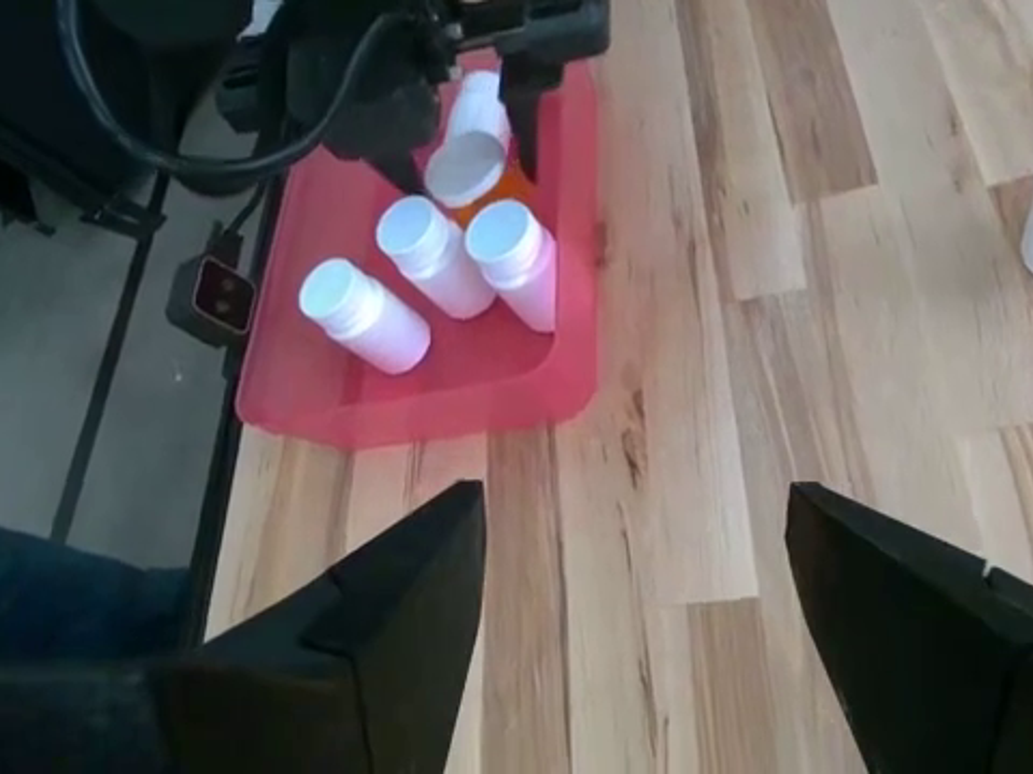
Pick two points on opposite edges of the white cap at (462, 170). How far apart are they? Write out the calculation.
Physical span ≈ 4.4 cm
Edges: (435, 198), (494, 139)
Span in pixels = sqrt((494 - 435)^2 + (198 - 139)^2) = 83 px
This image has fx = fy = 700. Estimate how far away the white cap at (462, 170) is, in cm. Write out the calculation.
Depth = focal length * physical span / span in pixels = 700 * 4.4 / 83 = 37.1 cm
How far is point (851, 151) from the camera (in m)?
0.363
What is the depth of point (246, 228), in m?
0.506
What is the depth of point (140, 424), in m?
1.831
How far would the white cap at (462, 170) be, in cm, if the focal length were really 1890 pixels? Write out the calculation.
Depth = focal length * physical span / span in pixels = 1890 * 4.4 / 83 = 100.2 cm
